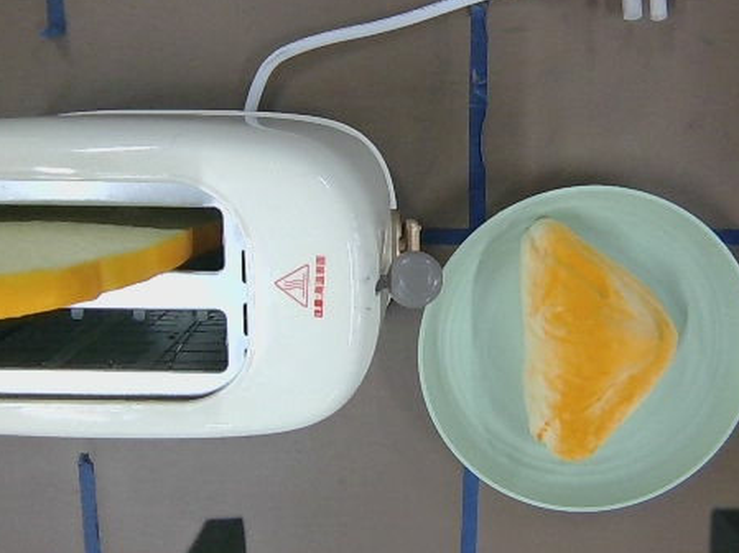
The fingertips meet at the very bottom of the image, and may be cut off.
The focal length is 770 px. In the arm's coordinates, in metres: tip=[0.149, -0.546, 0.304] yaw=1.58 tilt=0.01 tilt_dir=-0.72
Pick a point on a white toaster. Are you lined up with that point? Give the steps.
White toaster: pixel (250, 339)
Where the gripper would land: (442, 292)
Offset right in the image ≈ -0.080 m
Offset up in the image ≈ 0.009 m, after correcting for the viewing angle (in raw pixels, the point is below the landing spot)
Image right, in the arm's axes = (cos(yaw), sin(yaw)) = (cos(1.58), sin(1.58)) = (-0.009, 1.000)
Image up, in the arm's axes = (-sin(yaw), cos(yaw)) = (-1.000, -0.009)
Move = offset right * image right + offset up * image up = -0.080 * (-0.009, 1.000) + 0.009 * (-1.000, -0.009) = (-0.008, -0.080) m
New position = tip + move = (0.149, -0.546) + (-0.008, -0.080) = (0.141, -0.626) m
Length of the move = sqrt((-0.008)^2 + (-0.080)^2) = 0.080 m
Lined up (within 0.02 m)? 0.080 >= 0.02, so no
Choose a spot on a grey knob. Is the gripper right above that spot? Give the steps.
Grey knob: pixel (415, 277)
Where the gripper would land: (442, 292)
Offset right in the image ≈ -0.014 m
Offset up in the image ≈ 0.029 m
Image right, in the arm's axes = (cos(yaw), sin(yaw)) = (cos(1.58), sin(1.58)) = (-0.009, 1.000)
Image up, in the arm's axes = (-sin(yaw), cos(yaw)) = (-1.000, -0.009)
Move = offset right * image right + offset up * image up = -0.014 * (-0.009, 1.000) + 0.029 * (-1.000, -0.009) = (-0.029, -0.014) m
New position = tip + move = (0.149, -0.546) + (-0.029, -0.014) = (0.120, -0.560) m
Length of the move = sqrt((-0.029)^2 + (-0.014)^2) = 0.032 m
Lined up (within 0.02 m)? 0.032 >= 0.02, so no
